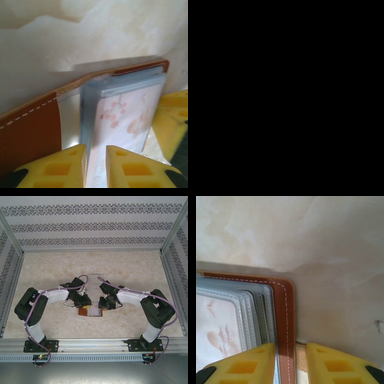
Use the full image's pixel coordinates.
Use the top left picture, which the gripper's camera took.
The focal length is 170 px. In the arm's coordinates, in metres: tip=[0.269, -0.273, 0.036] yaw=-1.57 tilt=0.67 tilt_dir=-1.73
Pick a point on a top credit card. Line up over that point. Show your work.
Top credit card: at (127, 112)
Where the gripper would land: (90, 146)
Error right in the image ≈ 0.027 m
Error up in the image ≈ 0.014 m
Image right, in the arm's axes = (cos(yaw), sin(yaw)) = (cos(-1.57), sin(-1.57)) = (0.001, -1.000)
Image up, in the arm's axes = (-sin(yaw), cos(yaw)) = (1.000, 0.001)
Move = error right * image right + error up * image up = 0.027 * (0.001, -1.000) + 0.014 * (1.000, 0.001) = (0.014, -0.027) m
Target = tip + move = (0.269, -0.273) + (0.014, -0.027) = (0.283, -0.300) m
Distance to move = sqrt(0.014^2 + (-0.027)^2) = 0.030 m
Lined up to begin with (within 0.02 m)? 0.030 >= 0.02, so no
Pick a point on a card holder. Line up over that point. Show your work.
Card holder: at (14, 133)
Where the gripper would land: (90, 146)
Error right in the image ≈ -0.035 m
Error up in the image ≈ 0.027 m
Image right, in the arm's axes = (cos(yaw), sin(yaw)) = (cos(-1.57), sin(-1.57)) = (0.001, -1.000)
Image up, in the arm's axes = (-sin(yaw), cos(yaw)) = (1.000, 0.001)
Move = error right * image right + error up * image up = -0.035 * (0.001, -1.000) + 0.027 * (1.000, 0.001) = (0.027, 0.035) m
Target = tip + move = (0.269, -0.273) + (0.027, 0.035) = (0.296, -0.238) m
Distance to move = sqrt(0.027^2 + 0.035^2) = 0.044 m
Lined up to begin with (within 0.02 m)? 0.044 >= 0.02, so no
